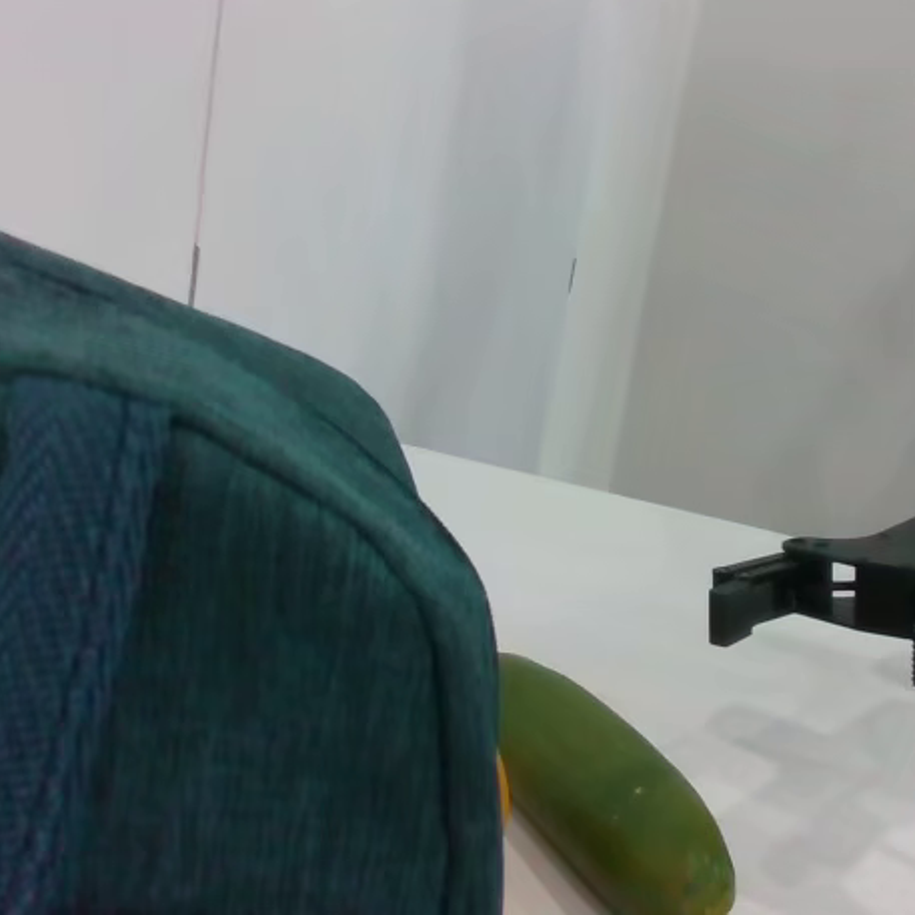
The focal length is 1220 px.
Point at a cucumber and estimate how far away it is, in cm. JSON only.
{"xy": [607, 797], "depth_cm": 40.4}
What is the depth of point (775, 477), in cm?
165.7
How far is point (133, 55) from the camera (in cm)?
67.3
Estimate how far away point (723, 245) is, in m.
1.626
